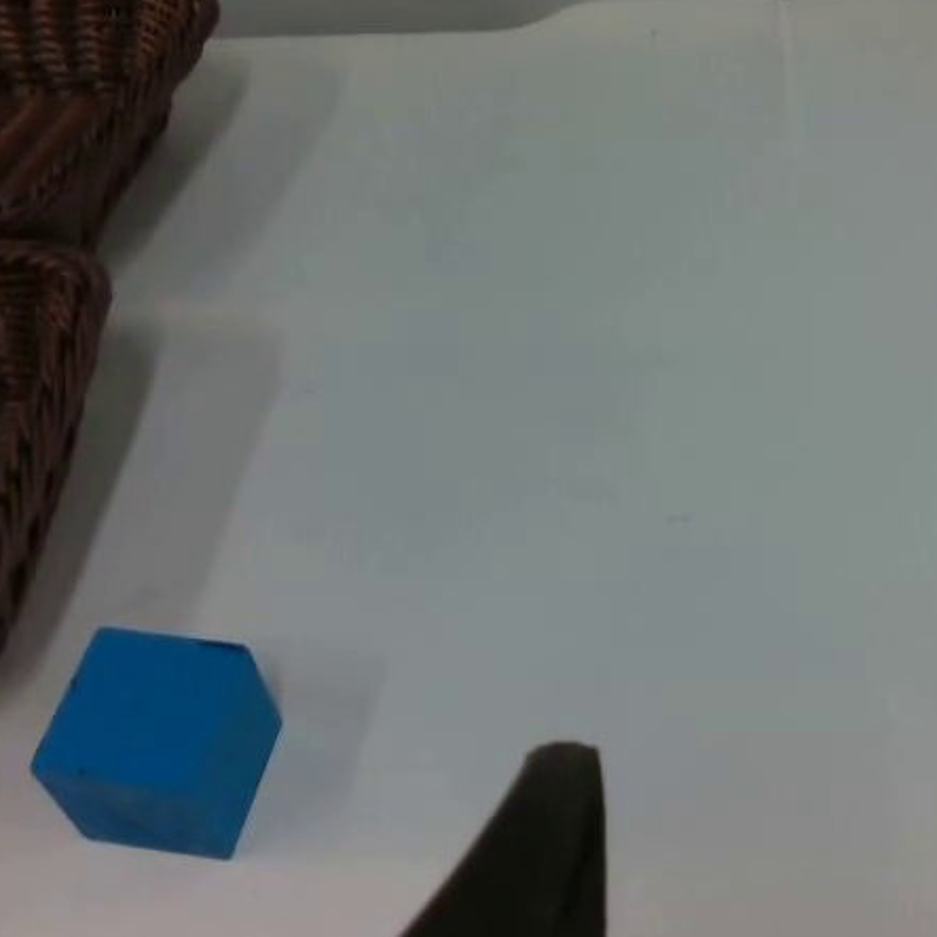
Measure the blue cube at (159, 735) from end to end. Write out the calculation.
Physical size ≈ 6.8 cm
Edges: (119, 843), (196, 639)
Size in pixels = √((196 − 119)² + (843 − 639)²) = 218 px
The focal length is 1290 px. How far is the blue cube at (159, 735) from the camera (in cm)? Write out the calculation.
Distance from the camera = focal length × physical size ÷ size in pixels = 1290 × 6.8 ÷ 218 = 40.2 cm
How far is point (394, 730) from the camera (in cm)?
43.5
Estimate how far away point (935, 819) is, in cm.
41.0
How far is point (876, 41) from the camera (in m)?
0.692
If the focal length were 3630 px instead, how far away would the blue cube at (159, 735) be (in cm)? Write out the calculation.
Distance from the camera = focal length × physical size ÷ size in pixels = 3630 × 6.8 ÷ 218 = 113.2 cm
